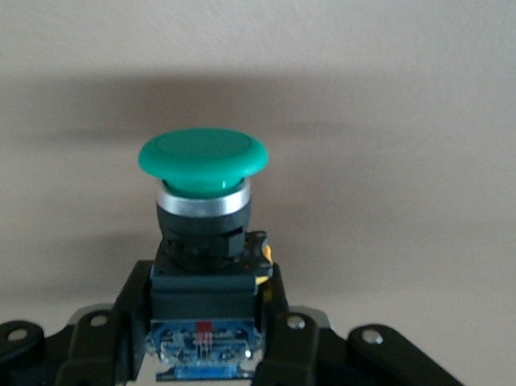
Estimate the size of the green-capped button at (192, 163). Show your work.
Actual span ≈ 3.9 cm
Opposite edges: (138, 163), (266, 163)
Apparent span = 266 - 138 = 128 px
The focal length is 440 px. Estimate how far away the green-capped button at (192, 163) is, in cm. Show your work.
Depth = focal length * actual span / apparent span = 440 * 3.9 / 128 = 13.4 cm
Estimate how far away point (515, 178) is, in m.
0.198
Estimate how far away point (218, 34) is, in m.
0.181
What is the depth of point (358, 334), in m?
0.110
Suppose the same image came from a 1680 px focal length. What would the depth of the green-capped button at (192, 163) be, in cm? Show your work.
Depth = focal length * actual span / apparent span = 1680 * 3.9 / 128 = 51.2 cm
